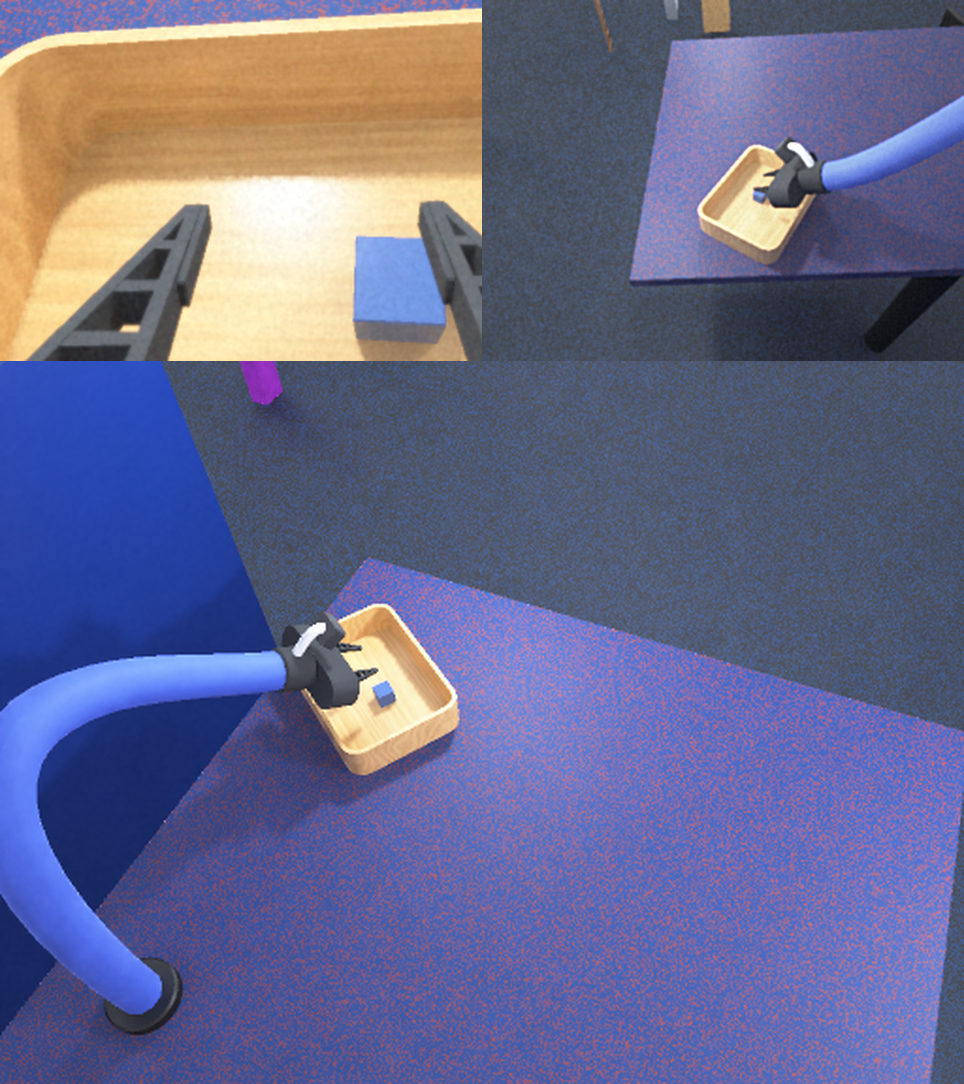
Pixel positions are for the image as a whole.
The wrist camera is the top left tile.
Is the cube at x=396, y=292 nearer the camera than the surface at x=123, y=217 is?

yes

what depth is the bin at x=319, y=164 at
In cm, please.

approximately 20.2 cm

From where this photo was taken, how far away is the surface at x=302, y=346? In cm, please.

approximately 17.0 cm

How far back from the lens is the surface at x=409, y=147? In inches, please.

approximately 7.7 in

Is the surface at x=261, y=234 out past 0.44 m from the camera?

no

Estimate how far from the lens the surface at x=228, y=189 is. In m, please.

approximately 0.207 m

